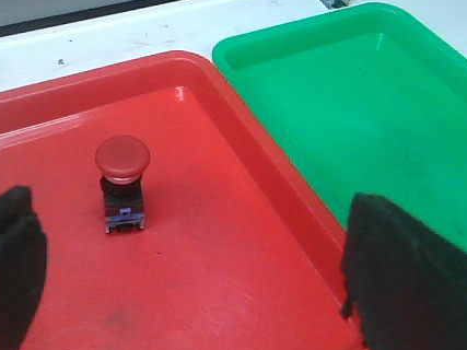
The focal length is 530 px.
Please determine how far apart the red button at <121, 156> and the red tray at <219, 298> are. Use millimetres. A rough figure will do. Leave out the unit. 124
